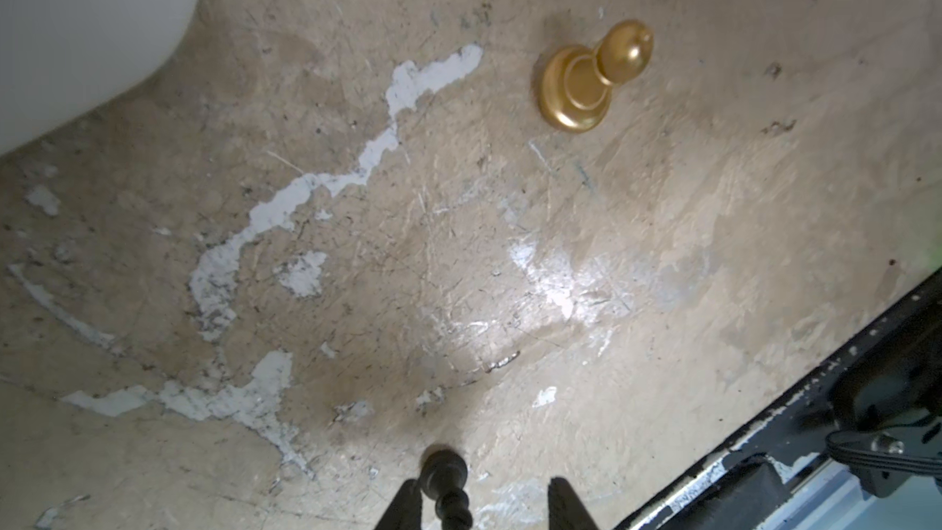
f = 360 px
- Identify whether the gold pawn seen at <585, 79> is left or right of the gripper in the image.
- Should be right.
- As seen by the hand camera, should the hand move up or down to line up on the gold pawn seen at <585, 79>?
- Nudge it up.
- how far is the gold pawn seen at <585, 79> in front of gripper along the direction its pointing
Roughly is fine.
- Around 7 cm forward.
